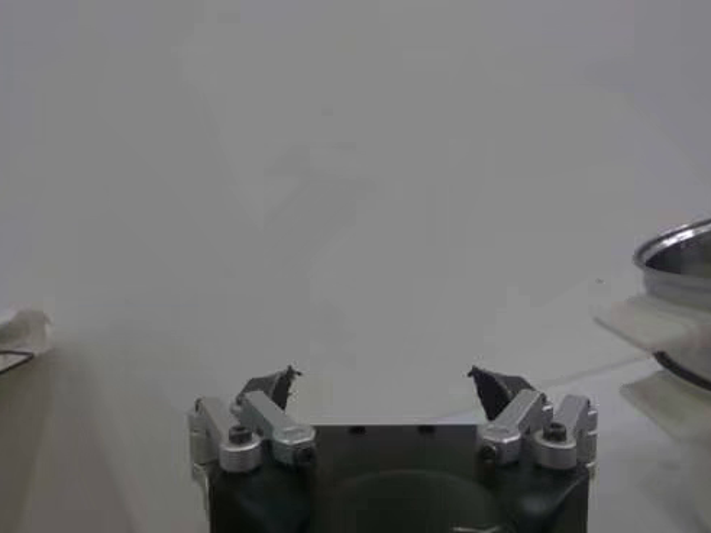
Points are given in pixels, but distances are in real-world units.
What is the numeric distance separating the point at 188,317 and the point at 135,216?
0.501 feet

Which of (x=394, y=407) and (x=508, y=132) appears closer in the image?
(x=508, y=132)

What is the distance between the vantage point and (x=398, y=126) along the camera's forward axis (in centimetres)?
63.1

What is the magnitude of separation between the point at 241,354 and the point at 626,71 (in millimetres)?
650

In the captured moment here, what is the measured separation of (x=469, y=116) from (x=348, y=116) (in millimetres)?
162

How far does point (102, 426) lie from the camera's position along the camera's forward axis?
68.0 cm

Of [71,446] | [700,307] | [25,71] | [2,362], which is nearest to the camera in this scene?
[700,307]

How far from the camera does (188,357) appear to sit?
0.667m

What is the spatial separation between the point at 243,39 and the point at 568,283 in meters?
0.548

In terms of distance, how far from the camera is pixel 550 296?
0.679 metres

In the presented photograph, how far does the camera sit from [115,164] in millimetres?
619

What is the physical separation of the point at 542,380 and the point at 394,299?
25.2cm

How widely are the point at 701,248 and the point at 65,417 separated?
79.8cm

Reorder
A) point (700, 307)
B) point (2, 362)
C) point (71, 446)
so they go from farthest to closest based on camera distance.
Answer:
point (71, 446) > point (2, 362) > point (700, 307)

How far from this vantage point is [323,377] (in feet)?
2.233

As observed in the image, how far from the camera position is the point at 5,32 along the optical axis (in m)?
0.587

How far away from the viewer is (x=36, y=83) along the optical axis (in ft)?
1.962

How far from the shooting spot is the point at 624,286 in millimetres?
683

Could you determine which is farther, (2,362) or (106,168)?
(106,168)

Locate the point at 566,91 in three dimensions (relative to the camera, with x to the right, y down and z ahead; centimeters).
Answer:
(28.3, -23.3, 63.4)

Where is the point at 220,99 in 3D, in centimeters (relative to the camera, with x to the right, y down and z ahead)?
(-17.3, -21.5, 61.3)

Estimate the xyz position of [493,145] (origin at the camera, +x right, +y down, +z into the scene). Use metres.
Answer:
(0.186, -0.163, 0.641)

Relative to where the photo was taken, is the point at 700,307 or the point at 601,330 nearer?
the point at 700,307
